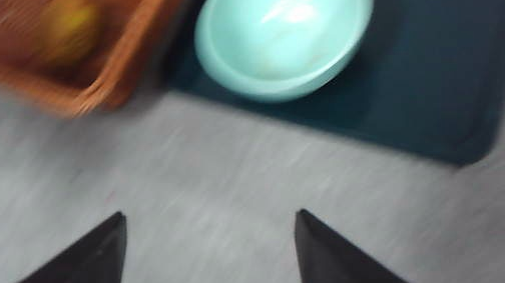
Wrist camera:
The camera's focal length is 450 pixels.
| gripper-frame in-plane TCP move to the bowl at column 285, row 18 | 6.4 cm right, 1.2 cm up |
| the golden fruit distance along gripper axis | 32.3 cm |
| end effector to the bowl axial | 28.2 cm |
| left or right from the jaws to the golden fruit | Left |
